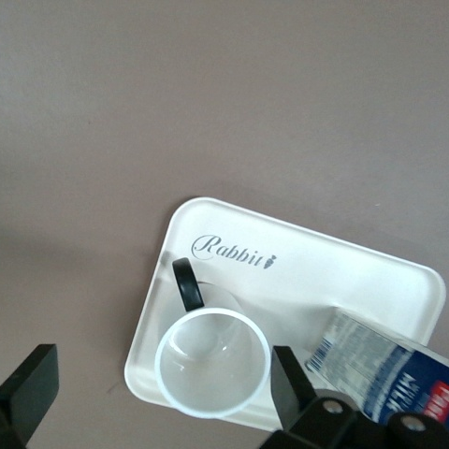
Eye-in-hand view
Where is the cup handle at (182, 270) relative to my fingertips, in my own frame? Round it. Don't use digits.
Right: one centimetre, up: one centimetre, forward: fourteen centimetres
Is the tray at (289, 273) found on the right side of the jaws from the camera's view? (yes/no)
Yes
Along the gripper's pointing direction, how far is the fingertip plane from the tray at (289, 273)? Round it. Don't use digits.
Twenty-two centimetres
